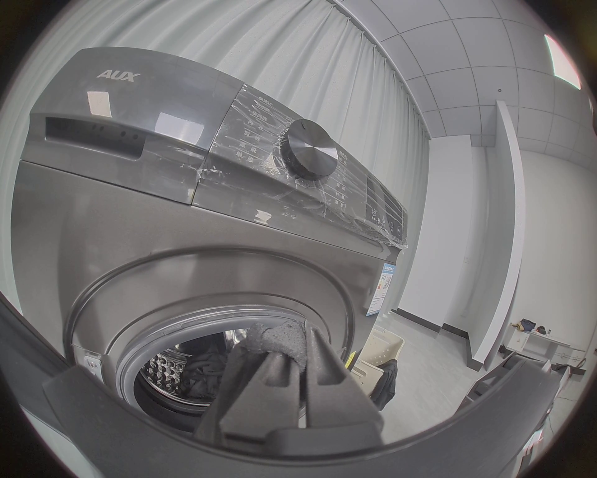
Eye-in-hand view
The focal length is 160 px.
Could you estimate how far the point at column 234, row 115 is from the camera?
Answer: 4.1 inches
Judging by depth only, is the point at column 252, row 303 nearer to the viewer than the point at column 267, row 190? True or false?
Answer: False
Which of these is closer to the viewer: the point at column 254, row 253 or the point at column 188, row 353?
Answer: The point at column 254, row 253
